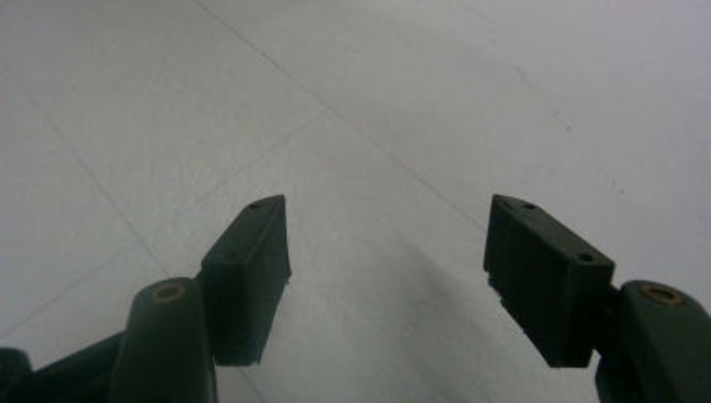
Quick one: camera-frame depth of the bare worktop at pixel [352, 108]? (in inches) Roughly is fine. Looks like 7 inches.
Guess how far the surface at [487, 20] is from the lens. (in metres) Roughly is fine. 0.20 metres.
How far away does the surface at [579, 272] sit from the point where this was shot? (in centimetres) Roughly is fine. The depth is 6 centimetres.
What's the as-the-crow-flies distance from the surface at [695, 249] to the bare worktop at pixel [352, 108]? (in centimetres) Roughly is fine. roughly 15 centimetres
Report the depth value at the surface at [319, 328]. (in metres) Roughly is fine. Roughly 0.12 metres.
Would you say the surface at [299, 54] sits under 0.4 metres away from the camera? yes
